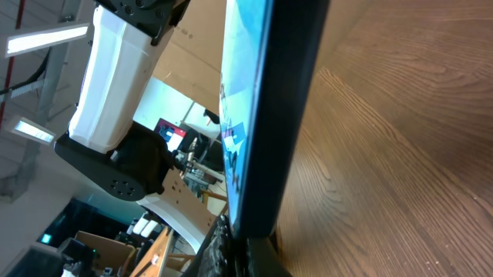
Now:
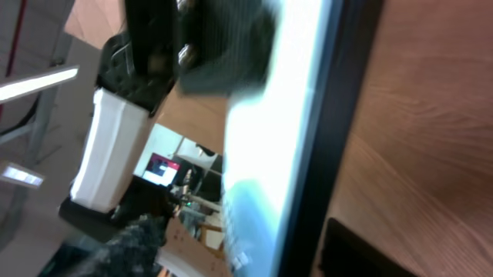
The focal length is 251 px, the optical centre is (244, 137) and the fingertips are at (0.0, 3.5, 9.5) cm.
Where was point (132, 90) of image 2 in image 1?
[134, 7]
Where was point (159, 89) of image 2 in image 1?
[162, 8]
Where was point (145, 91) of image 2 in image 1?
[147, 8]
